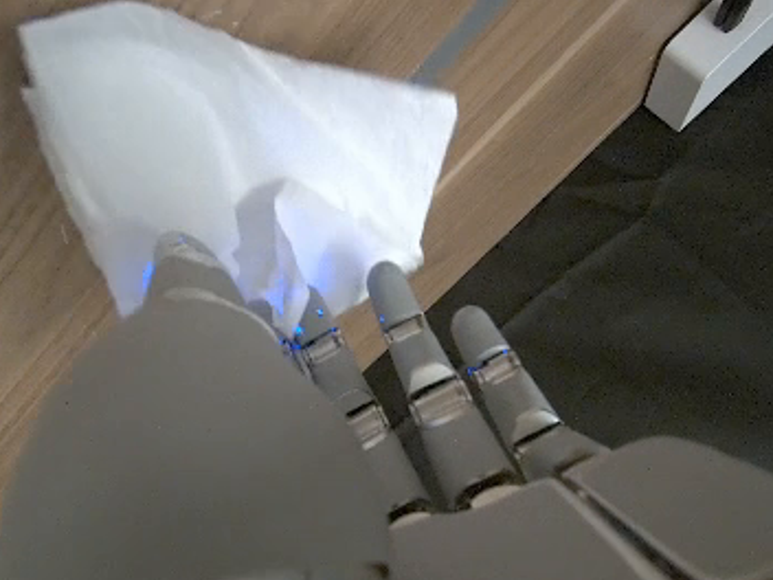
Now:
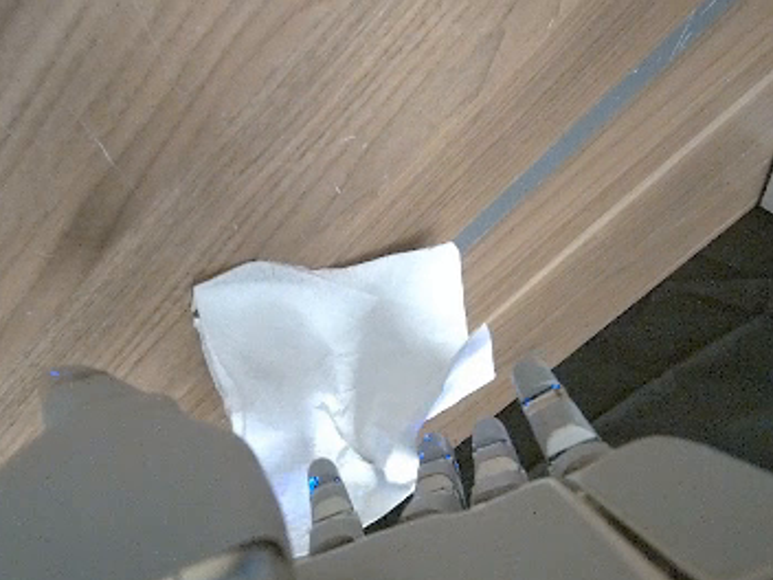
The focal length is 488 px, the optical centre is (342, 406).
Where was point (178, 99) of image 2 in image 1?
out of view
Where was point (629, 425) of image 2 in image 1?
[530, 329]
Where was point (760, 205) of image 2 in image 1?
[645, 105]
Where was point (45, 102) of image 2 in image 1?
out of view
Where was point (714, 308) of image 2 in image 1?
[603, 212]
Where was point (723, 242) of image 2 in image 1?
[611, 144]
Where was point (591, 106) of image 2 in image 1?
out of view
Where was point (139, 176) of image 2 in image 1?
out of view
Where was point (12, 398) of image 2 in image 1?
out of view
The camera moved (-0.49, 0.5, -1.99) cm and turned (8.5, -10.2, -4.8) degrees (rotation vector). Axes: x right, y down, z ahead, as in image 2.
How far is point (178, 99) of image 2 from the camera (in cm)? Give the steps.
Same point in image 1: out of view, so can't triangulate
Depth ≈ 17.7 cm
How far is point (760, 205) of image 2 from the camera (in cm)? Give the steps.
Same point in image 1: (645, 105)
Lens distortion: small, but non-square pixels can throw off triangulation
Depth ≈ 46.2 cm
